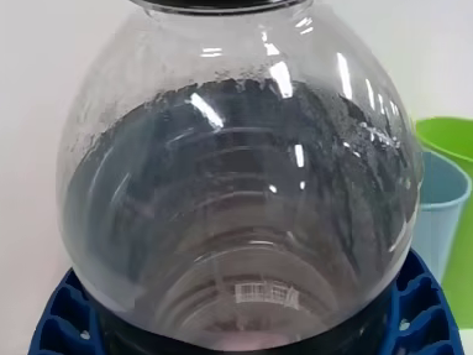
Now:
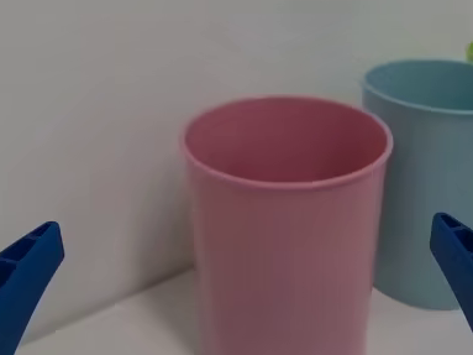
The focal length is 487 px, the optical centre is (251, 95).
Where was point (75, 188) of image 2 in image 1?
[1, 246]
